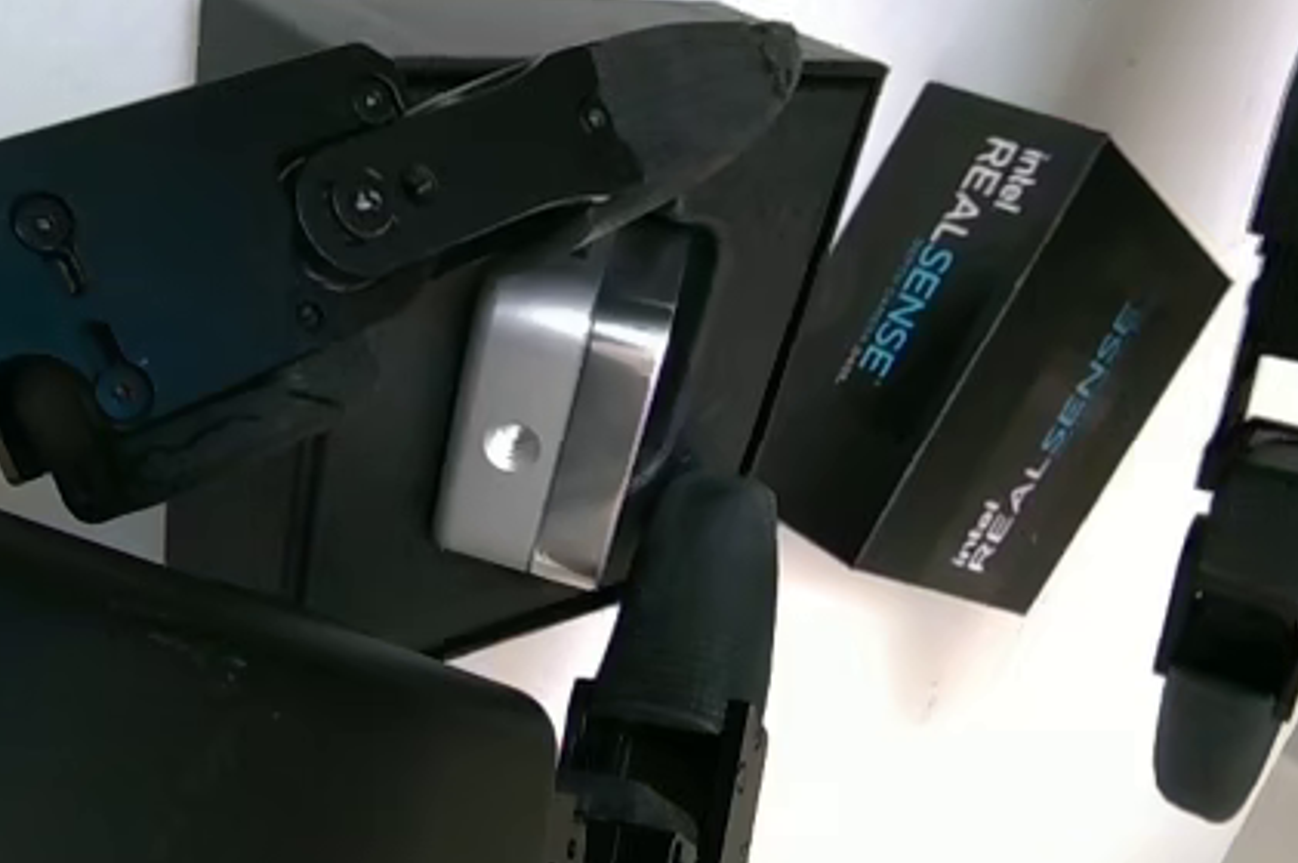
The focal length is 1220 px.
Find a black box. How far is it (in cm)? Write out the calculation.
Position in the image: (1015, 297)
Edges: (855, 566), (1105, 137)
Apparent span = sqrt((1105 - 855)^2 + (566 - 137)^2) = 497 px
Physical span ≈ 8.3 cm
Depth = focal length * physical span / apparent span = 1220 * 8.3 / 497 = 20.4 cm
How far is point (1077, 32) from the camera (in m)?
0.24
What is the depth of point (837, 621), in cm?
26.9
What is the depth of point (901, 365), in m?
0.22
